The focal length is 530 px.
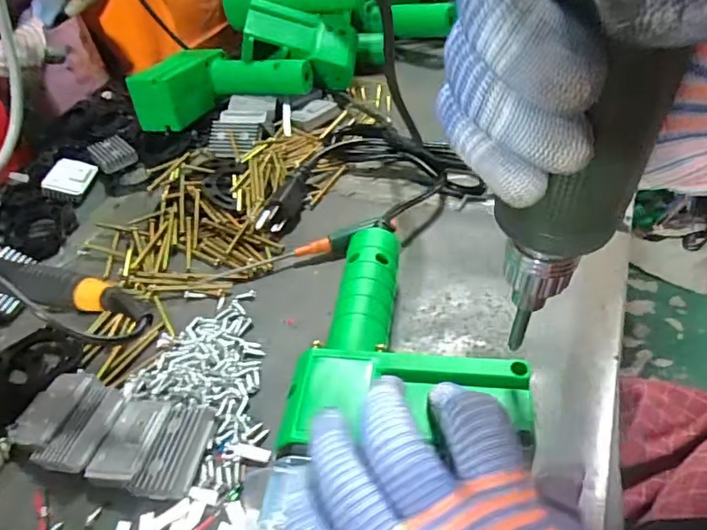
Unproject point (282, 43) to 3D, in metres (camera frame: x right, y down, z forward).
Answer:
(-0.070, -0.219, 0.523)

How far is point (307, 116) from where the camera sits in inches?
20.45

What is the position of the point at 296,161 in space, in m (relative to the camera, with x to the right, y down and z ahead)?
(-0.052, -0.095, 0.483)

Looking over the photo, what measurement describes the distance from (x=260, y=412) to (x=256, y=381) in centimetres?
2.2

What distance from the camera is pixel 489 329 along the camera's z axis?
1.060 ft

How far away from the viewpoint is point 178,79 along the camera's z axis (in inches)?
19.44

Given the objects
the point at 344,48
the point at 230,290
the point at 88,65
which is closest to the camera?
the point at 230,290

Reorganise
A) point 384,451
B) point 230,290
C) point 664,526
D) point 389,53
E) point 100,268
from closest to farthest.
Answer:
point 384,451, point 389,53, point 664,526, point 230,290, point 100,268

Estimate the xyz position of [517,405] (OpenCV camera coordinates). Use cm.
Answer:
(7.2, 6.2, 23.1)

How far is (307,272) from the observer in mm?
378

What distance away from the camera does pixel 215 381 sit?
31.2 cm

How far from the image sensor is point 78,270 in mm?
406

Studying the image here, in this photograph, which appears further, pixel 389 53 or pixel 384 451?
pixel 389 53

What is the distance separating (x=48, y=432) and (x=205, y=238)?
17.7 centimetres

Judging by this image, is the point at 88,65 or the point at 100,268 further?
the point at 88,65

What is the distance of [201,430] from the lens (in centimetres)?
28.5

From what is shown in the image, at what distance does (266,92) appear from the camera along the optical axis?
539mm

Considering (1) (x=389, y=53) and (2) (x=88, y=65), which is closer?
(1) (x=389, y=53)

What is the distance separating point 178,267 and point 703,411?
39.9 centimetres

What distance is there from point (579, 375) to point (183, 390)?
22.6cm

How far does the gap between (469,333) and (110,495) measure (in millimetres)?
219

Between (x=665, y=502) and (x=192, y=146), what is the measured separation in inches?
18.70

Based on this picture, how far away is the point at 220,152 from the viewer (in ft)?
1.630
